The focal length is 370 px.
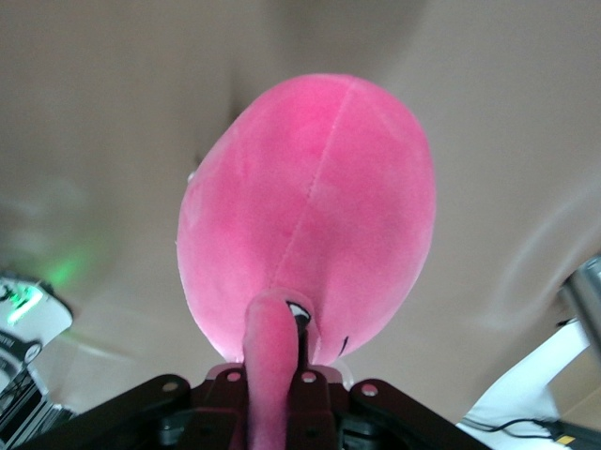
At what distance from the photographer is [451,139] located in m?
0.431

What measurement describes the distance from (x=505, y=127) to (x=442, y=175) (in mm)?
87

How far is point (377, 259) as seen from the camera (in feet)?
0.568

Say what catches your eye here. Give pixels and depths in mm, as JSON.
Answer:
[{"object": "pink toy", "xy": [310, 215], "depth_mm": 166}]

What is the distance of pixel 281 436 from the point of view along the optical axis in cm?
10.9

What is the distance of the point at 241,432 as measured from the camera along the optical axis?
102 millimetres

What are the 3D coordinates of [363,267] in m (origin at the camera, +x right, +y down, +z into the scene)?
(0.028, 0.018, 0.170)

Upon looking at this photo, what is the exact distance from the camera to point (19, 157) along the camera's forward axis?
23.24 inches

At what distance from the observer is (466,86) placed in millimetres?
392

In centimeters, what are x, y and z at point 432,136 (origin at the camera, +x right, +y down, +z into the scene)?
(15.4, -11.1, 43.3)

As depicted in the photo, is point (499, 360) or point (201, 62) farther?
point (499, 360)

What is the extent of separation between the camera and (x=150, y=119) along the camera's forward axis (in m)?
0.496

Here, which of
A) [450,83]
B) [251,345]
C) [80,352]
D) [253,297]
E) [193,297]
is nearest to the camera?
[251,345]

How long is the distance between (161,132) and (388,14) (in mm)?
328

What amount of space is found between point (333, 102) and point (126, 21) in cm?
37.8

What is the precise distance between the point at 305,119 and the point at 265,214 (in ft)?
0.168

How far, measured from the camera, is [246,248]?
0.528 ft

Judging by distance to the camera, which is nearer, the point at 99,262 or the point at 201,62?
the point at 201,62
